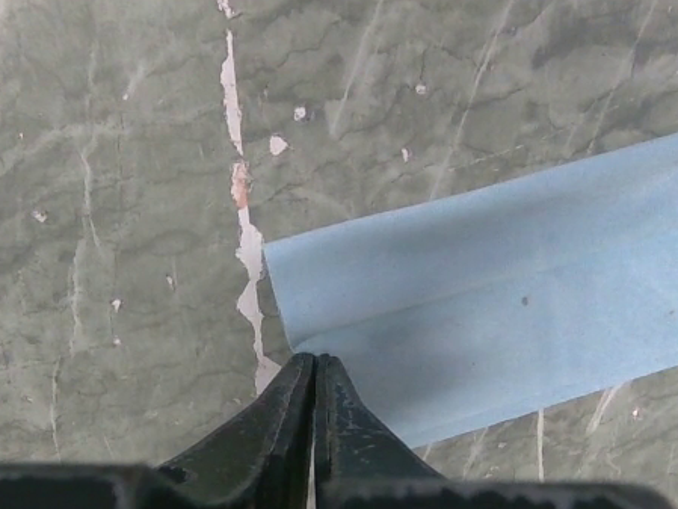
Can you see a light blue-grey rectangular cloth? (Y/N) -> Y
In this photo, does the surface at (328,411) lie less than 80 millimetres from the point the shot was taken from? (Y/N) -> N
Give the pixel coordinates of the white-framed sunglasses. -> no white-framed sunglasses in this image
